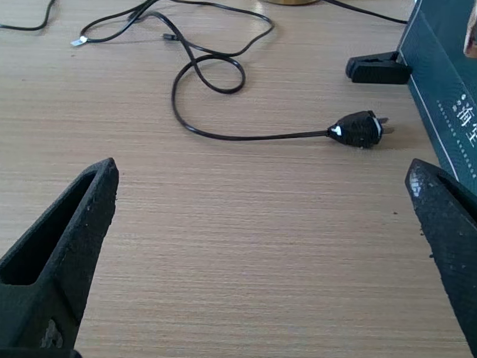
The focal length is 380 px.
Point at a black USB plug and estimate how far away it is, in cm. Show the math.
Location: (358, 131)
Edge pixels: (351, 114), (367, 148)
Size in the image = sqrt((367 - 351)^2 + (148 - 114)^2) = 38 px
True size ≈ 3.5 cm
Depth = focal length * true size / size in the image = 380 * 3.5 / 38 = 35.0 cm
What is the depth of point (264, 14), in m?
0.503
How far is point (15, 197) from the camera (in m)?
0.306
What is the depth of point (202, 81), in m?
0.410
